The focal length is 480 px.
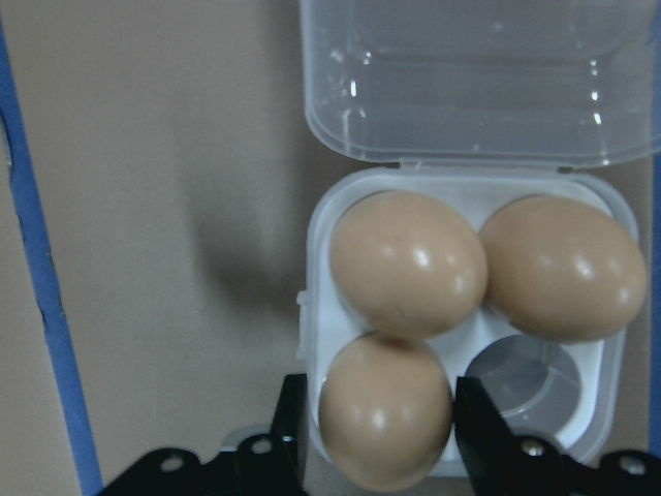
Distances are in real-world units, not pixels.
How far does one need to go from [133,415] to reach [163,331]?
3.9 cm

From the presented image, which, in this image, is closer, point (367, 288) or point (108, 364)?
point (367, 288)

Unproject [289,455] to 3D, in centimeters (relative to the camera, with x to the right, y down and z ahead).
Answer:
(-1.1, 4.8, 11.2)

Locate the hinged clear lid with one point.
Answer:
(474, 71)

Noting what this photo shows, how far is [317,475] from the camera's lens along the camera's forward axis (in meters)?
0.201

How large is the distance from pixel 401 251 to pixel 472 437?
5.2 cm

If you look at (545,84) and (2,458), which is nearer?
(545,84)

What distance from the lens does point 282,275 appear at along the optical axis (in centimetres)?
18.5

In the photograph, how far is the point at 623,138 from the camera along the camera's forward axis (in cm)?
17.7

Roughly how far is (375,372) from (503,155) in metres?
0.095

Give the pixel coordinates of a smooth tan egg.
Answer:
[384, 424]

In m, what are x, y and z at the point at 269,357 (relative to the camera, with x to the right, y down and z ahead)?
(-0.026, 0.043, 0.191)

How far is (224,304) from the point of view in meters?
0.187

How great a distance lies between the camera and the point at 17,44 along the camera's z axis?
0.169 metres

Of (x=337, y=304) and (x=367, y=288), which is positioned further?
(x=337, y=304)

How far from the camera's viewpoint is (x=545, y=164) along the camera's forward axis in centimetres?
17.7

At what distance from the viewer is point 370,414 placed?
5.18 inches

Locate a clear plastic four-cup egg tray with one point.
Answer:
[315, 309]

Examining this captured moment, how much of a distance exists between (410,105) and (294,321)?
0.304ft

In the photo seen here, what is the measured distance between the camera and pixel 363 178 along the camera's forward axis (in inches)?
5.63
